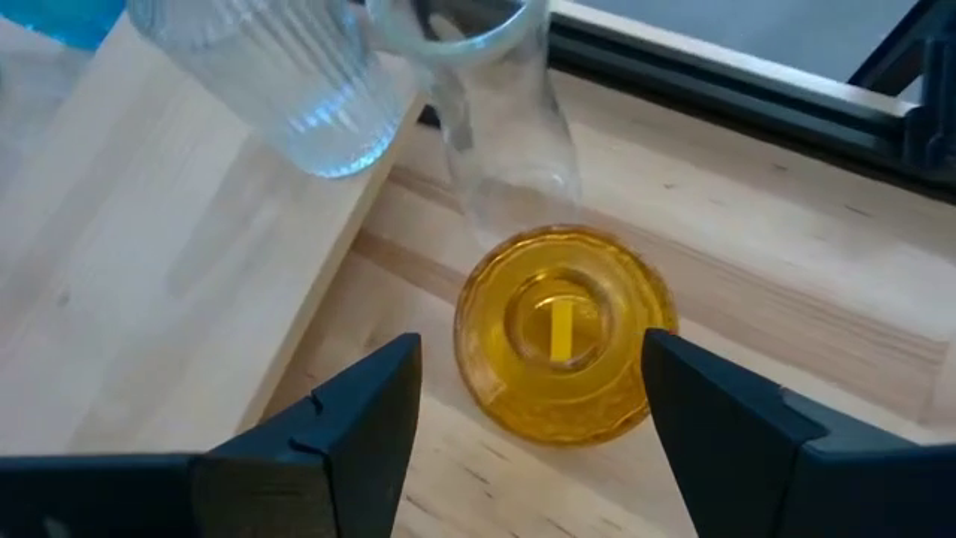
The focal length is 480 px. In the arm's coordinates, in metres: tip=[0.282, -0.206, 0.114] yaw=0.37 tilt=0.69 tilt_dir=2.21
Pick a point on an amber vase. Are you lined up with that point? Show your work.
Amber vase: at (563, 329)
Where the gripper would land, going straight down: (549, 367)
Offset right in the picture ≈ 0.004 m
Offset up in the picture ≈ 0.011 m
Picture right, in the arm's axes = (cos(yaw), sin(yaw)) = (cos(0.37), sin(0.37)) = (0.932, 0.362)
Picture up, in the arm's axes = (-sin(yaw), cos(yaw)) = (-0.362, 0.932)
Move = offset right · picture right + offset up · picture up = 0.004 · (0.932, 0.362) + 0.011 · (-0.362, 0.932) = (0.000, 0.012) m
Target = tip + move = (0.282, -0.206) + (0.000, 0.012) = (0.282, -0.194) m
Distance to move = √(0.000² + 0.012²) = 0.012 m
Lined up (within 0.02 m)? 0.012 < 0.02, so yes
